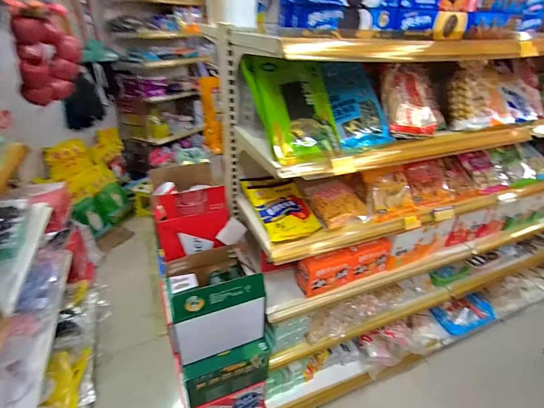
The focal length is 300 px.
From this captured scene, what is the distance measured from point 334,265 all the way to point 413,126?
468mm

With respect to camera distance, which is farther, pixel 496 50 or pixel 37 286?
pixel 37 286

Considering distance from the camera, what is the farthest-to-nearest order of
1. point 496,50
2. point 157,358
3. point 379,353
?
point 157,358 > point 379,353 > point 496,50

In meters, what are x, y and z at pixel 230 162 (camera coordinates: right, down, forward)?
(-0.139, -0.138, 1.010)

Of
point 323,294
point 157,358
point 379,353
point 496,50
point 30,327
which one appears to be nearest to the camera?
point 496,50

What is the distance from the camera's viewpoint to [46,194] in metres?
1.396

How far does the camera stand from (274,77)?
2.351ft

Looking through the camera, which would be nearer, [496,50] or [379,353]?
[496,50]

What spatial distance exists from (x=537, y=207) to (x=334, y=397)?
1237mm

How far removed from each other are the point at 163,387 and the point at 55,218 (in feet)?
3.193

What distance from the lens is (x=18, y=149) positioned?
1.160m

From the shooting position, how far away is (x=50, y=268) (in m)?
1.299

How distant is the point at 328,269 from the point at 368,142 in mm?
415

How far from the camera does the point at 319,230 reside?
867 millimetres

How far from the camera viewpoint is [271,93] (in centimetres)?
71.4

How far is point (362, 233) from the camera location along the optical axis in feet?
3.100

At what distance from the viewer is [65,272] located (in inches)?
54.28

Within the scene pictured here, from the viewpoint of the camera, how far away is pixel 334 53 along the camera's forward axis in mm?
617

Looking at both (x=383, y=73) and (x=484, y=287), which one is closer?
(x=383, y=73)

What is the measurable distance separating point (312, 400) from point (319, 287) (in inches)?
24.13

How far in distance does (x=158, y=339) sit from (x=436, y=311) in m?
1.428

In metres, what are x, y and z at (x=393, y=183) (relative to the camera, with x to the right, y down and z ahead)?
(0.377, -0.062, 0.941)

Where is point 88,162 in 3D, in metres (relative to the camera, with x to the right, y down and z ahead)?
(-1.472, -0.337, 2.444)
